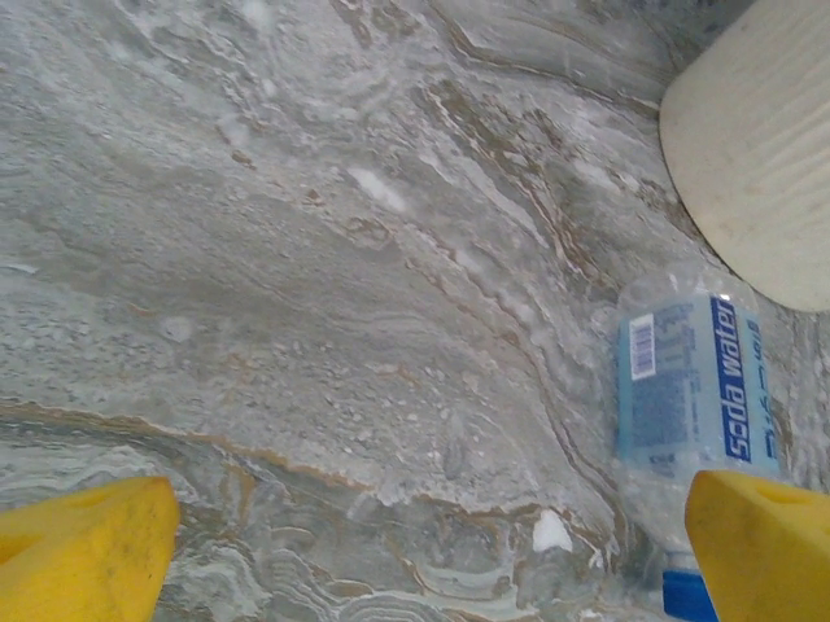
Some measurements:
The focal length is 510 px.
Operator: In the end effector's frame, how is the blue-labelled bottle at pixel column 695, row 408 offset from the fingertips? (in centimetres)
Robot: The TCP reaches the blue-labelled bottle at pixel column 695, row 408 after a tool-frame translation of 11.7 centimetres to the right, 6.1 centimetres down and 11.3 centimetres forward.
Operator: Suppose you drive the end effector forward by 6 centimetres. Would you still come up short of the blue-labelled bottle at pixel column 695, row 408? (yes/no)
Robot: yes
